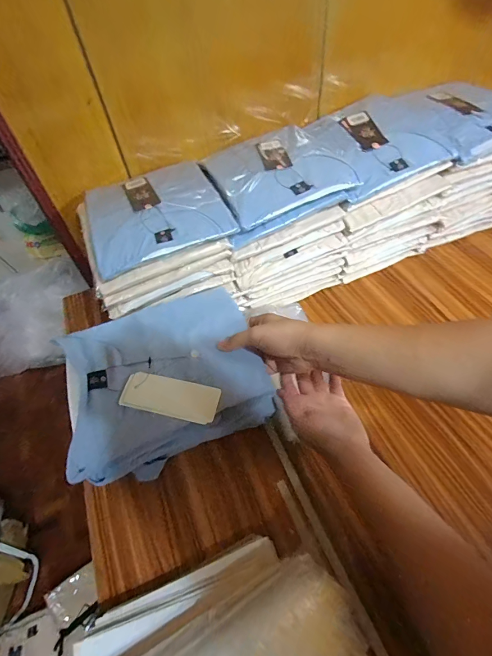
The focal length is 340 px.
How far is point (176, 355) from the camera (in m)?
0.453
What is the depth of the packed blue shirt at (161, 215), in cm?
56.2
